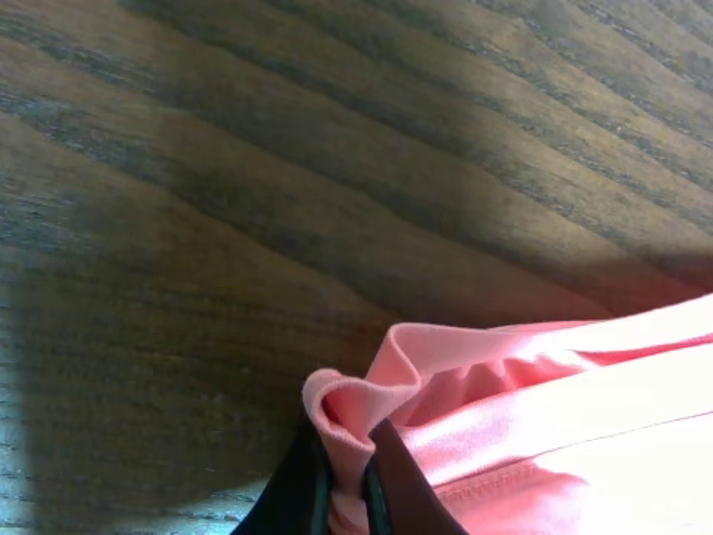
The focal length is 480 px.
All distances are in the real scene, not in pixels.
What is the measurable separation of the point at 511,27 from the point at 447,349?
0.238 feet

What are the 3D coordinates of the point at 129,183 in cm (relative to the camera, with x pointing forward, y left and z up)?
(8.4, 4.0, 1.5)

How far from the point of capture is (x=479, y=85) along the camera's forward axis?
0.346 ft

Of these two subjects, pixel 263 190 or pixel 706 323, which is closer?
pixel 263 190

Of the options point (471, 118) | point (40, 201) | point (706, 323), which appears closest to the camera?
point (40, 201)

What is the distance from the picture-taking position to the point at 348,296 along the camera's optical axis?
0.099m

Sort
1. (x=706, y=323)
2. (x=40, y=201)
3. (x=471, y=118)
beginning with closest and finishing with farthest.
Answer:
(x=40, y=201) → (x=471, y=118) → (x=706, y=323)

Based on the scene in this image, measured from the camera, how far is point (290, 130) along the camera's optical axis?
0.093 m

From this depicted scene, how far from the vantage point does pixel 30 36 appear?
7.8 centimetres

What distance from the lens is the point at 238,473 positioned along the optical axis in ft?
0.311

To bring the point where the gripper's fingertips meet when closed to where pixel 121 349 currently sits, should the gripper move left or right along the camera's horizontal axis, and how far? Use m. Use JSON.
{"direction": "left", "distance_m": 0.040}

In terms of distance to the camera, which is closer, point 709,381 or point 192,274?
point 192,274

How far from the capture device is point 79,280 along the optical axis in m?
0.083

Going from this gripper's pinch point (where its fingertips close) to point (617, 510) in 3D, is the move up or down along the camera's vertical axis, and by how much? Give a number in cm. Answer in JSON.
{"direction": "down", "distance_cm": 3.3}

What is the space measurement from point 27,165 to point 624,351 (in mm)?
137

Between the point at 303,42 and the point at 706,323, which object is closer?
the point at 303,42

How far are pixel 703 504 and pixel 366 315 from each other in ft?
0.408

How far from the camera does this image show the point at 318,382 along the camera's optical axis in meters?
0.095

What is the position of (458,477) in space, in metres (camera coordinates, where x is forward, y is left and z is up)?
(0.112, -0.023, -0.049)

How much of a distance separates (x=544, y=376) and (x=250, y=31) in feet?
0.323

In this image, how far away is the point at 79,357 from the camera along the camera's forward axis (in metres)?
0.084

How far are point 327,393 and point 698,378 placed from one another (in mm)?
108

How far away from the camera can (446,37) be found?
102 mm

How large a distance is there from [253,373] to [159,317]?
21mm

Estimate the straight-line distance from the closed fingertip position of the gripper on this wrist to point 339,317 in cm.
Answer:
2.4

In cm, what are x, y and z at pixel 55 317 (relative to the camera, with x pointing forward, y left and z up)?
(8.2, 5.2, -0.9)

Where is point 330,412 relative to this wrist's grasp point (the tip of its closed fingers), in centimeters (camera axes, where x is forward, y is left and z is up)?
(-0.5, 0.2, 0.7)
